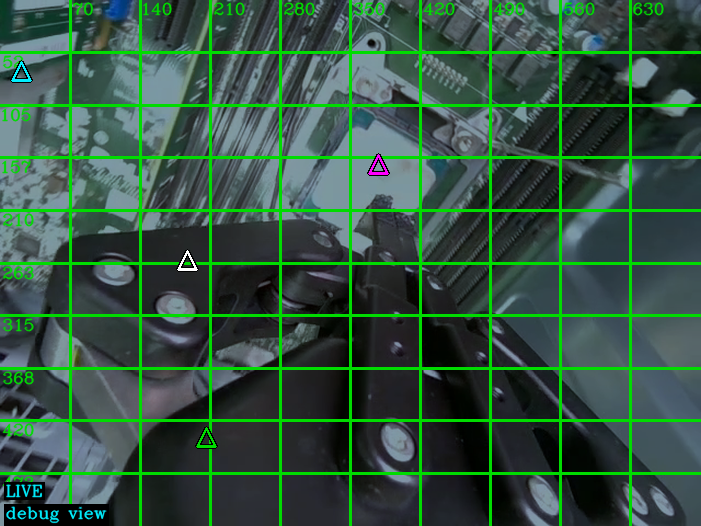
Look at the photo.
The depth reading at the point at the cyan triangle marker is 12 cm.
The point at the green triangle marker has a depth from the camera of 6 cm.
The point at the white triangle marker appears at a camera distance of 8 cm.
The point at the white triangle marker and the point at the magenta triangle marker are 12 cm apart.
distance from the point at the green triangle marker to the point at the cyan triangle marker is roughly 12 cm
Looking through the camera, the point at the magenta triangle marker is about 18 cm away.
